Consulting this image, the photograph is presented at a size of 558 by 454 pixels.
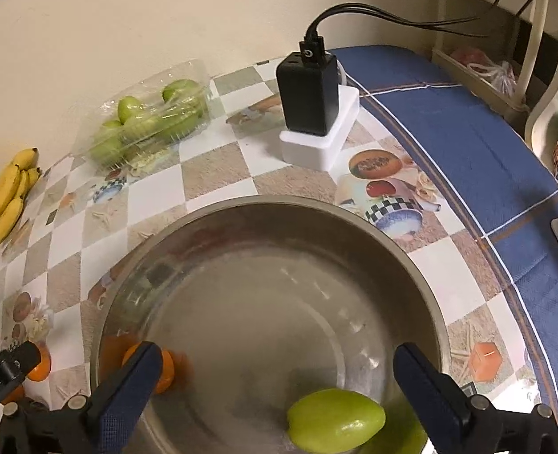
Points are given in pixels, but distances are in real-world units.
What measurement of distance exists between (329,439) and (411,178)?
0.218 m

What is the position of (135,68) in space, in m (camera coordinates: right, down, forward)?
(-0.220, -0.259, 0.336)

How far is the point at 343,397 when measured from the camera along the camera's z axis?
0.119 meters

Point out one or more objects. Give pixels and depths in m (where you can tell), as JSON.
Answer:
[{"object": "white box", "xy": [319, 150], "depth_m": 0.227}, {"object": "green fruit", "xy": [335, 421], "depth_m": 0.110}, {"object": "orange", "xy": [168, 372]}, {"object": "steel bowl", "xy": [277, 205], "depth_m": 0.191}]

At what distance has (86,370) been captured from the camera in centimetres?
17.2

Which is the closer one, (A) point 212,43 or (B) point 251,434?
(B) point 251,434

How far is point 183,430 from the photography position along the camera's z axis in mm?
141

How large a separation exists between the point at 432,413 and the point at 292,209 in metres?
0.151

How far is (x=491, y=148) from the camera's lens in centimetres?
24.1

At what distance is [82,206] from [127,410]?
30.7cm

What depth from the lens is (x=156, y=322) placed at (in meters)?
0.185

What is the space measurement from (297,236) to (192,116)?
19.8cm

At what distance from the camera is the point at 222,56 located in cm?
37.2

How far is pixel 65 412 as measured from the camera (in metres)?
0.046

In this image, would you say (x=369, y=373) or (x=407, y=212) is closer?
(x=369, y=373)

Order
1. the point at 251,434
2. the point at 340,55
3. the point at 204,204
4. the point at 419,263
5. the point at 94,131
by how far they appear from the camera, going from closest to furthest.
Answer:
the point at 251,434 → the point at 419,263 → the point at 204,204 → the point at 94,131 → the point at 340,55

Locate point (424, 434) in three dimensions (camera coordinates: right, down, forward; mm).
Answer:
(81, 109, 100)

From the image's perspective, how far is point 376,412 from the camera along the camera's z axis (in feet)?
0.373
